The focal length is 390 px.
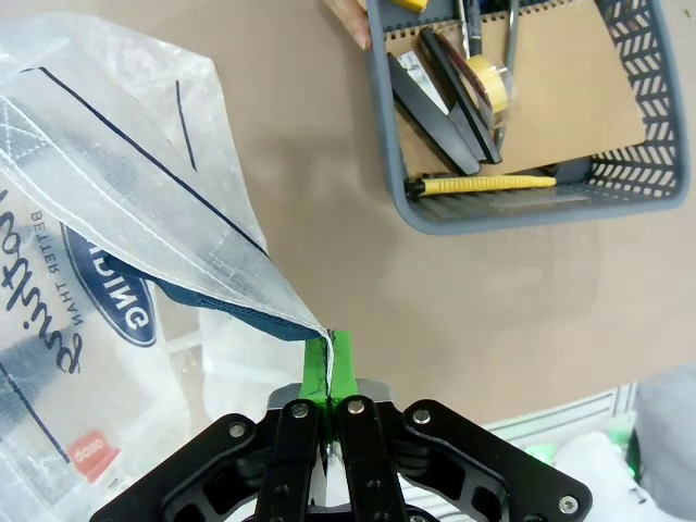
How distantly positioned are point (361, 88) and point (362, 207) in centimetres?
10.4

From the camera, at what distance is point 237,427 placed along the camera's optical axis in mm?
97

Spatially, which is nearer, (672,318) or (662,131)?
(662,131)

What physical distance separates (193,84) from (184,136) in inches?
1.86

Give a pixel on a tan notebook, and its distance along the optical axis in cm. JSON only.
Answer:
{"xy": [571, 109], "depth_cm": 28.1}

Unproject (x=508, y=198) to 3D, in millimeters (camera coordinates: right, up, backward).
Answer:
(115, 51, -264)

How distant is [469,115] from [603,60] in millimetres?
141

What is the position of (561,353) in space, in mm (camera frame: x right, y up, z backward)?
(228, -91, -373)

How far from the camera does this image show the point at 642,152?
253 millimetres

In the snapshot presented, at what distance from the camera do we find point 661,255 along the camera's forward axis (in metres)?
0.352

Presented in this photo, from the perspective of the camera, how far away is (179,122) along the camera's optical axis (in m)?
0.295

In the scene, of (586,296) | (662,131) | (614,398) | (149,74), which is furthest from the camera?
(614,398)

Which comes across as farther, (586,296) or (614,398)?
(614,398)

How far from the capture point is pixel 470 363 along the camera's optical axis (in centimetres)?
37.1

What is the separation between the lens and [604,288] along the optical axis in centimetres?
35.8

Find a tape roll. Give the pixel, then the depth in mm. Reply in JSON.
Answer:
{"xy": [486, 82], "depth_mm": 277}

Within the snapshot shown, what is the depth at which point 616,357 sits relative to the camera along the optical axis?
379mm

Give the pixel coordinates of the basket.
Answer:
(511, 210)

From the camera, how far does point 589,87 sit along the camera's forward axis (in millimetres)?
268

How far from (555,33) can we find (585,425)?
1.987 ft
